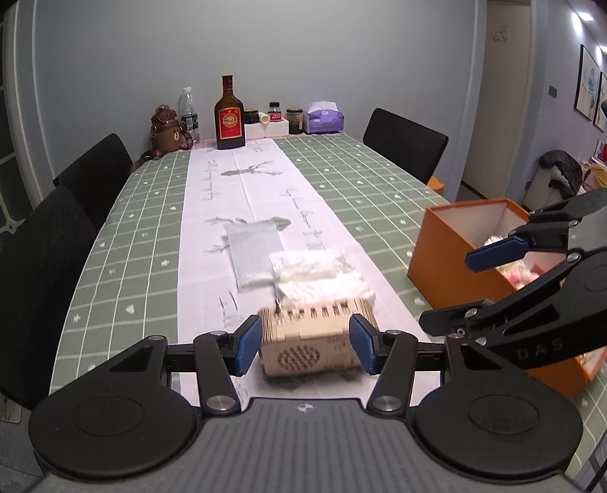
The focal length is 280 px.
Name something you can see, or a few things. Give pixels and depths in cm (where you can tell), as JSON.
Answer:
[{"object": "flat clear pouch", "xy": [252, 258]}, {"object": "bear-shaped jar", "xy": [167, 129], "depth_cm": 82.5}, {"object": "green checked tablecloth", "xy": [133, 243], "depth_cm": 45.6}, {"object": "white crumpled soft bag", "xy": [319, 279], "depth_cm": 37.4}, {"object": "purple tissue pack", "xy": [325, 118], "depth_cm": 100.4}, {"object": "wooden radio box", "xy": [311, 341], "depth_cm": 24.5}]

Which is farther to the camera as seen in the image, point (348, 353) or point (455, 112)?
point (455, 112)

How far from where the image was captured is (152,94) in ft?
2.626

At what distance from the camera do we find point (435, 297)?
1.157 feet

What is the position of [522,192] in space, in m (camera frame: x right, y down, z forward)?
(1.987, -0.562, 1.985)

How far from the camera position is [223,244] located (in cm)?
46.2

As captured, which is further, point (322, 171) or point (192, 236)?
point (322, 171)

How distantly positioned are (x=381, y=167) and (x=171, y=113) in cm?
73.2

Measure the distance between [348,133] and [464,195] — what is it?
182.1cm

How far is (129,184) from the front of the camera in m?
0.669

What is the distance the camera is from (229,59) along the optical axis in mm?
825

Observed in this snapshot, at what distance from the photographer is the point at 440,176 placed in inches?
58.63

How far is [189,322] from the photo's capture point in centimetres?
33.1

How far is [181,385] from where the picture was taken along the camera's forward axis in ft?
0.860

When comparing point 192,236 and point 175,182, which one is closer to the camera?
point 192,236

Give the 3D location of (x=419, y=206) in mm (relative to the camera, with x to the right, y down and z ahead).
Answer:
(253, -104, 585)

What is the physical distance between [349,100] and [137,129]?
0.870 metres

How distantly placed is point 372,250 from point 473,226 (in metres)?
0.177
